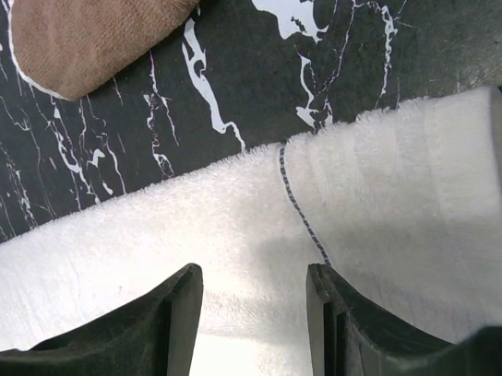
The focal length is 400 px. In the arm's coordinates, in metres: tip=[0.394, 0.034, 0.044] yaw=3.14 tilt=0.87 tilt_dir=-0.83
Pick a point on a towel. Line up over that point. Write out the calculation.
Towel: pixel (385, 197)
Where the gripper would land: (292, 252)
Gap right in the image: about 0.040 m
Gap up in the image: about 0.030 m
Image right, in the arm's axes = (cos(yaw), sin(yaw)) = (cos(3.14), sin(3.14)) = (-1.000, 0.002)
Image up, in the arm's axes = (-sin(yaw), cos(yaw)) = (-0.002, -1.000)
Move = gap right * image right + gap up * image up = 0.040 * (-1.000, 0.002) + 0.030 * (-0.002, -1.000) = (-0.040, -0.030) m
Goal = tip + move = (0.394, 0.034) + (-0.040, -0.030) = (0.354, 0.004) m
Distance to move = sqrt((-0.040)^2 + (-0.030)^2) = 0.050 m
Lined up before the move (within 0.02 m)? 0.050 >= 0.02, so no
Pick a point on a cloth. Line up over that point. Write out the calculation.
Cloth: pixel (77, 39)
Where the gripper would land: (292, 252)
Gap right in the image: about -0.108 m
Gap up in the image: about 0.091 m
Image right, in the arm's axes = (cos(yaw), sin(yaw)) = (cos(3.14), sin(3.14)) = (-1.000, 0.002)
Image up, in the arm's axes = (-sin(yaw), cos(yaw)) = (-0.002, -1.000)
Move = gap right * image right + gap up * image up = -0.108 * (-1.000, 0.002) + 0.091 * (-0.002, -1.000) = (0.108, -0.091) m
Goal = tip + move = (0.394, 0.034) + (0.108, -0.091) = (0.502, -0.057) m
Distance to move = sqrt(0.108^2 + (-0.091)^2) = 0.141 m
Lined up before the move (within 0.02 m)? 0.141 >= 0.02, so no
